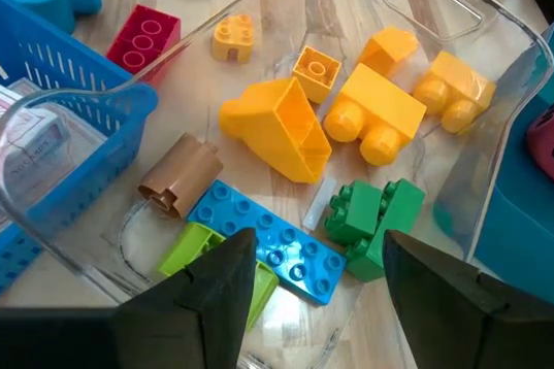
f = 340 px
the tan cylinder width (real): 2.9 cm
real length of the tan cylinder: 4.5 cm
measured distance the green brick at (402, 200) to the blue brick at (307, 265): 7.4 cm
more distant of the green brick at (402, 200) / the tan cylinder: The green brick
